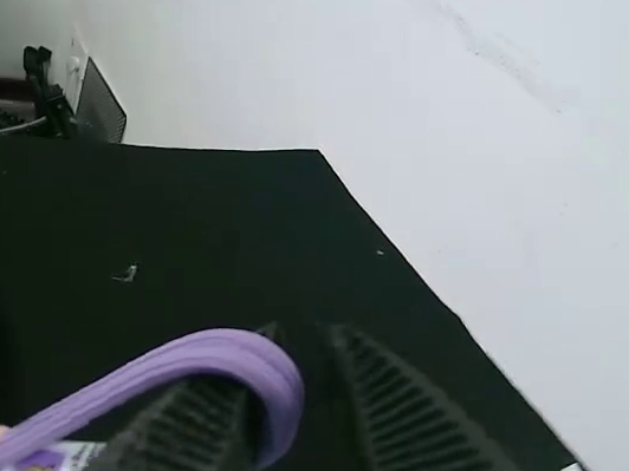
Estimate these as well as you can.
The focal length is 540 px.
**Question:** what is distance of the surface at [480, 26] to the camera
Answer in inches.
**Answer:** I'd say 17.0 in.

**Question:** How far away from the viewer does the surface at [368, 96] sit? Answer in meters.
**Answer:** Its depth is about 0.539 m.

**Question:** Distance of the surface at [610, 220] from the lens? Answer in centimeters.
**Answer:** Estimated at 38.3 cm.

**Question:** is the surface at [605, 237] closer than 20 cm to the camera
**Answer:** no

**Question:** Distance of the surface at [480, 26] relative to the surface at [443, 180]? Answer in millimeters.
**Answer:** They're about 130 mm apart.

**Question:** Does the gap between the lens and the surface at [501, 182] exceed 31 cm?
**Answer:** yes

